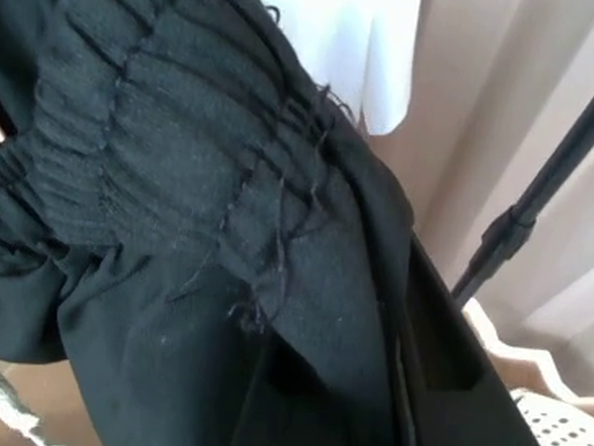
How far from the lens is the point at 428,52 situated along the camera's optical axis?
30.76 inches

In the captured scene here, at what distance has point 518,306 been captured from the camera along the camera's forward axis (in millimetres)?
1098

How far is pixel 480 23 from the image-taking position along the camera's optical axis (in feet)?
2.272

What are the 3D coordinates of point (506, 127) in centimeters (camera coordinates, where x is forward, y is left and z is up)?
(77.6, -31.2, 14.1)

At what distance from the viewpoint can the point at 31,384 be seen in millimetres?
1067

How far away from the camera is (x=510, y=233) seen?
1.451 feet

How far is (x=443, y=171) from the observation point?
36.87 inches

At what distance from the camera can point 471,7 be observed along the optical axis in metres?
0.685

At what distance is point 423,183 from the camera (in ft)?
3.253

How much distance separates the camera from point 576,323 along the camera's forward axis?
3.311 feet

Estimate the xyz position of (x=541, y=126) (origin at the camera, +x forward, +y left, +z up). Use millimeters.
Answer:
(732, -344, 136)
